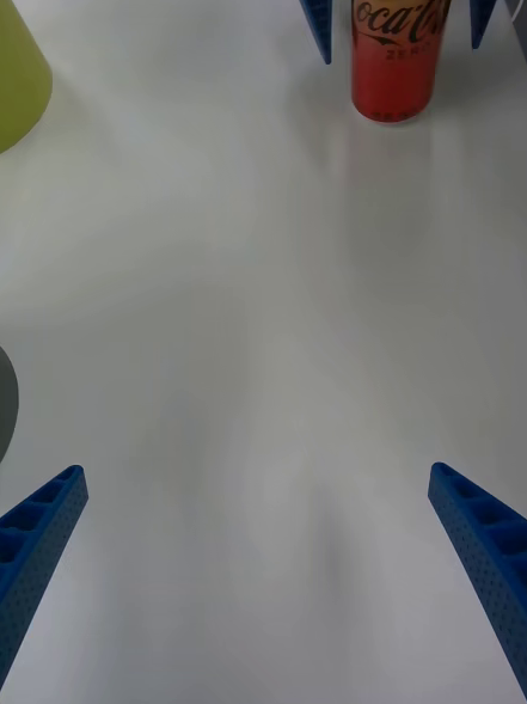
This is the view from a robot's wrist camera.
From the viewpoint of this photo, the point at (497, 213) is 33.3 cm away.
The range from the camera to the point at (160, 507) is 32.0 cm.
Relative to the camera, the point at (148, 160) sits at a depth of 41.0 cm.
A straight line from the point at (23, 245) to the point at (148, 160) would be 13.3 cm long.
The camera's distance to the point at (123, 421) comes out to 34.2 cm.
